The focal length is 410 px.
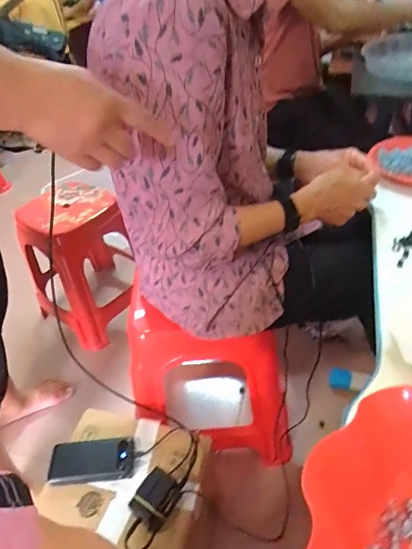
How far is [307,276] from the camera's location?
75.0 cm

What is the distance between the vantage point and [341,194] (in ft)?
2.126

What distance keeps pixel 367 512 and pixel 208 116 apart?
0.435 m

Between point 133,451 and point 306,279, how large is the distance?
0.463 meters

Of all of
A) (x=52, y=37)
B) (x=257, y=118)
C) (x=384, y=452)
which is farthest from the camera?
(x=52, y=37)

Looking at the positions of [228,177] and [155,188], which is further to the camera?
[228,177]

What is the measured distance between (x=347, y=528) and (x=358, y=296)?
523 millimetres

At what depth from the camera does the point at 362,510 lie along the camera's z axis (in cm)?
30.1

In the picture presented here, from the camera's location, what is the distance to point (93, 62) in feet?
1.678

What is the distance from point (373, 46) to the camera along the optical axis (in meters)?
1.023

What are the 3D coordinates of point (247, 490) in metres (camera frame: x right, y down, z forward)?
(0.094, 0.486, 0.917)

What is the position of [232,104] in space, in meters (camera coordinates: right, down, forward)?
(0.034, -0.222, 0.533)

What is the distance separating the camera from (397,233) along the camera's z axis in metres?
0.672

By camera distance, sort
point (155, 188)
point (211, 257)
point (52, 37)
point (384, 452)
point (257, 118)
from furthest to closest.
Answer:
1. point (52, 37)
2. point (257, 118)
3. point (211, 257)
4. point (155, 188)
5. point (384, 452)

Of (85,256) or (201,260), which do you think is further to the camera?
(85,256)

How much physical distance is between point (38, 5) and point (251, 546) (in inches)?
101.03

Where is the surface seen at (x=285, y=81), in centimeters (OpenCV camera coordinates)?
(21.6, -52.8, 111.6)

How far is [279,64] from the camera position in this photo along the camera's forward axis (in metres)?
1.116

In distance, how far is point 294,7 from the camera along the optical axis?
3.357 feet

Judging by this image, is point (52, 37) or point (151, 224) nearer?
point (151, 224)

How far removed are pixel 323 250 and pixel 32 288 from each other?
1058 millimetres

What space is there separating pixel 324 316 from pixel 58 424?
858 millimetres

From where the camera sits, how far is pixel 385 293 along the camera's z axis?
57.0 cm
